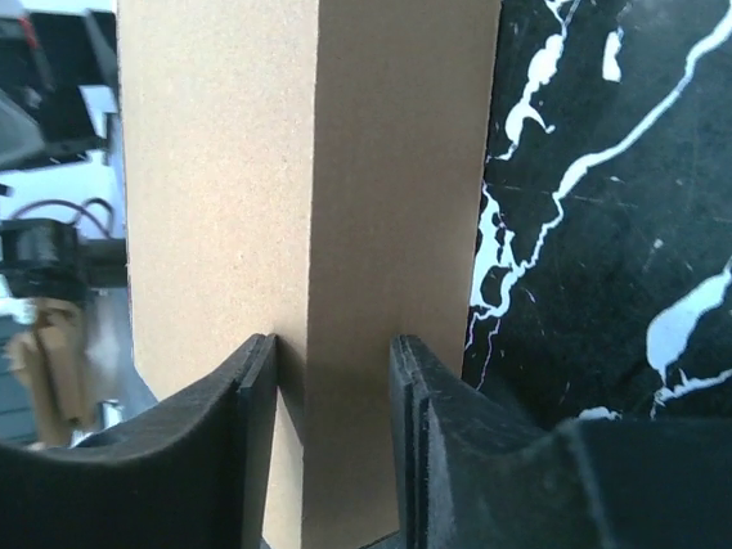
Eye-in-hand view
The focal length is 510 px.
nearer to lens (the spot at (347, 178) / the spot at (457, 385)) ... The spot at (457, 385).
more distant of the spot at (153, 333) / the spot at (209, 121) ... The spot at (153, 333).
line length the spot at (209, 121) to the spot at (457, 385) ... 11.9cm.
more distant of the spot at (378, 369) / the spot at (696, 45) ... The spot at (378, 369).
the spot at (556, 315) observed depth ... 13.7cm.
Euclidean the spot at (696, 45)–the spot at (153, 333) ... 22.6cm.
